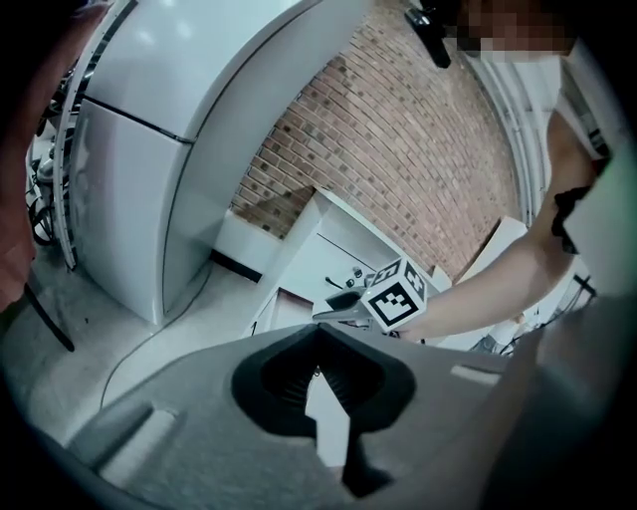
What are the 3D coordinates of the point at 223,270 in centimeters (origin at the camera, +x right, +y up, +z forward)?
(-62.3, -11.7, 88.2)

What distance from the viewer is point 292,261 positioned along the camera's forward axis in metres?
0.382

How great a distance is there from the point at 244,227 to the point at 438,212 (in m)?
1.378

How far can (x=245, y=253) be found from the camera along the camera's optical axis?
2.929 ft

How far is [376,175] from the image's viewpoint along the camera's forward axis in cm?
80.6

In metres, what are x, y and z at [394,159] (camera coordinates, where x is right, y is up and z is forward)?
(0.455, 0.559, 0.767)

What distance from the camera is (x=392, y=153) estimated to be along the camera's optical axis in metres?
0.750

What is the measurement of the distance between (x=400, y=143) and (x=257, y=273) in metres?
1.223

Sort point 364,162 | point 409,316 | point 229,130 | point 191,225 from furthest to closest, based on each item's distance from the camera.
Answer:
point 364,162 → point 191,225 → point 229,130 → point 409,316

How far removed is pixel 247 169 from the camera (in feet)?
2.340

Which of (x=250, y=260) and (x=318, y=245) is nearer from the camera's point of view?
(x=318, y=245)

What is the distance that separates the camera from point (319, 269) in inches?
15.70

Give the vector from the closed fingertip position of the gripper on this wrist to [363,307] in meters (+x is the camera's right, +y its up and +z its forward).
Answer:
(0.063, -0.033, 0.115)

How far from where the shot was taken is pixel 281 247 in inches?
32.06

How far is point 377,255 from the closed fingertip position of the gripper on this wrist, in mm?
326

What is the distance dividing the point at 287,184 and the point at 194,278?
0.742 m

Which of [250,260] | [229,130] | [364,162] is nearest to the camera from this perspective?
[229,130]

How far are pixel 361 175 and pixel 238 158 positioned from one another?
64.7cm

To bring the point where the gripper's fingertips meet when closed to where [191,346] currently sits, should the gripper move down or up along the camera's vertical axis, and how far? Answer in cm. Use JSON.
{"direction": "down", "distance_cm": 33.9}

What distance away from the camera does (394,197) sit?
88.1 centimetres

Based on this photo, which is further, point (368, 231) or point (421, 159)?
point (421, 159)

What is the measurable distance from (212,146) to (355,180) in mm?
729

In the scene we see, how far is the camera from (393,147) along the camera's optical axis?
0.732m

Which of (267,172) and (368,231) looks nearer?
(368,231)

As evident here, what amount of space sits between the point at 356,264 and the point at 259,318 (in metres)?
0.365

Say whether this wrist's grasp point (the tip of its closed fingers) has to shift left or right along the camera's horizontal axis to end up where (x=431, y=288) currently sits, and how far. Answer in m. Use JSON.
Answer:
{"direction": "right", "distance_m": 0.354}

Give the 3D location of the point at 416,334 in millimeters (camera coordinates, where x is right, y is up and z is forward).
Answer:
(147, -123, 188)
